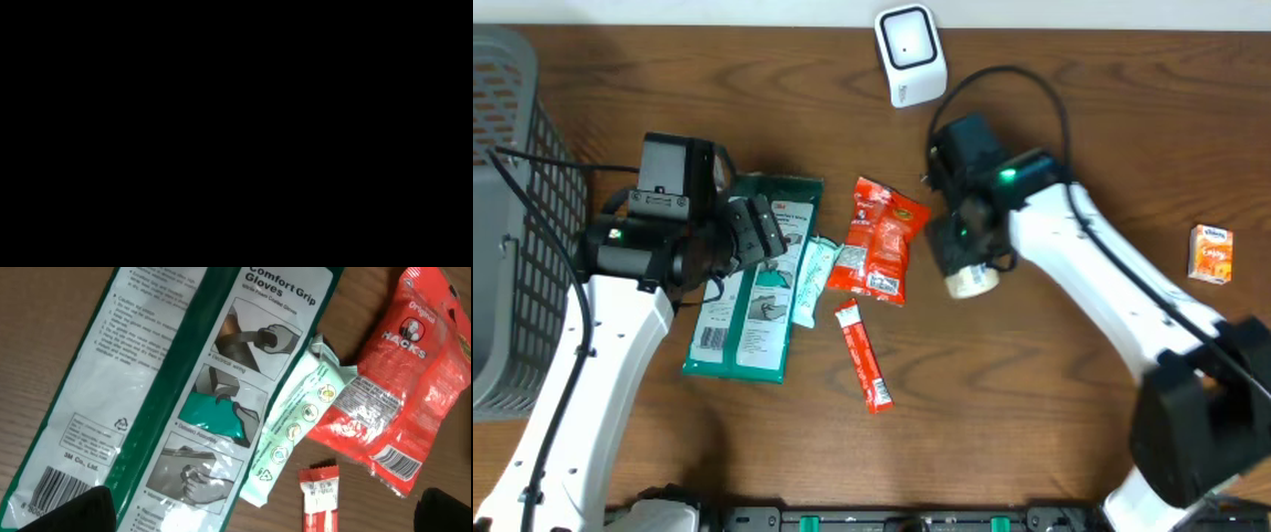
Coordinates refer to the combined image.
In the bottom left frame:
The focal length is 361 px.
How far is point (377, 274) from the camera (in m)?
0.29
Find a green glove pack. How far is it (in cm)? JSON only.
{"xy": [172, 381], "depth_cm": 22.9}
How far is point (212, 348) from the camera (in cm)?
22.9
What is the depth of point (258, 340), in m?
0.23
